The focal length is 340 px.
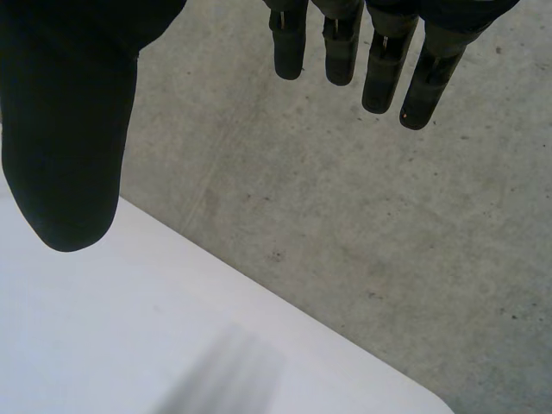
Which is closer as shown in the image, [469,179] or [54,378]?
[54,378]

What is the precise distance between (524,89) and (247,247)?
1.899 ft

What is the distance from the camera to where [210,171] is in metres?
0.73

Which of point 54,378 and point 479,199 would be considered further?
point 479,199

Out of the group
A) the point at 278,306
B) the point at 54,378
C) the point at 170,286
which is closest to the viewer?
the point at 54,378

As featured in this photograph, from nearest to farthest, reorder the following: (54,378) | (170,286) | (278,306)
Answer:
(54,378), (170,286), (278,306)

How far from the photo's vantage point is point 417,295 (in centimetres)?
65.3

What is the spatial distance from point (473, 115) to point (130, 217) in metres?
0.69

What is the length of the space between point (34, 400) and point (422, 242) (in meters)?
0.61

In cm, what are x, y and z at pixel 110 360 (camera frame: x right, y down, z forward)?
(-18.3, 17.7, 38.0)

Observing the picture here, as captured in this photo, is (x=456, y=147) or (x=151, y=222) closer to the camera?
(x=456, y=147)

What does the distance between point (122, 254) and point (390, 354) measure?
1.793ft

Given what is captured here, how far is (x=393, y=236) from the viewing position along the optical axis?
2.134ft

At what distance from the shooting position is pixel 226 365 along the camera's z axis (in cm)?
45.8

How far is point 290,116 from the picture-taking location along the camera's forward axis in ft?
2.20

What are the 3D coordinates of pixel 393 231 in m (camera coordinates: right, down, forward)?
(0.231, 0.052, 0.649)

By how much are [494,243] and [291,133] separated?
0.43 m

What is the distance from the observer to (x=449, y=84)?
584mm

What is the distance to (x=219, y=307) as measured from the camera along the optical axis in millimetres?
575

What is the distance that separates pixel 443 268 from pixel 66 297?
2.028 feet

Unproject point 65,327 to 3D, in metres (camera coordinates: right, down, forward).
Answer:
(-0.240, 0.142, 0.389)

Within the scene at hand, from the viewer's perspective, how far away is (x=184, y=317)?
50.5 cm

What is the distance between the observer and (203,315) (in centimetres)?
53.5
